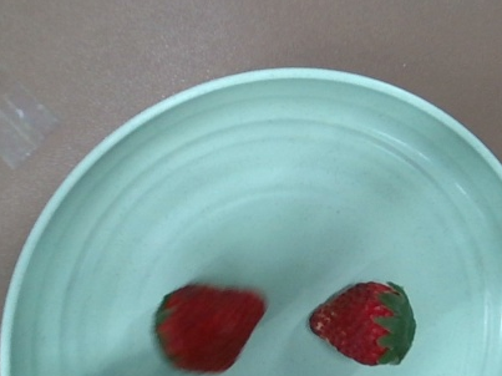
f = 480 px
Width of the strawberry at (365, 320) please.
3.7 cm
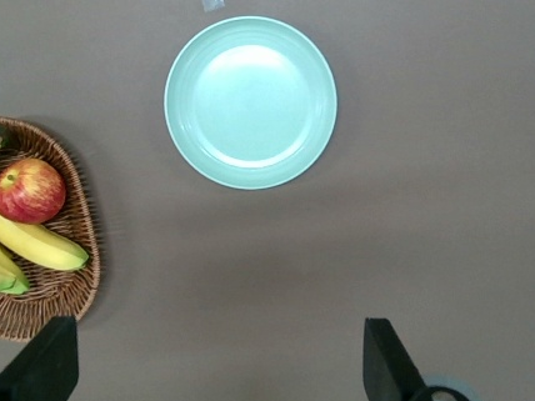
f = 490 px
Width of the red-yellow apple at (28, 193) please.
7.3 cm
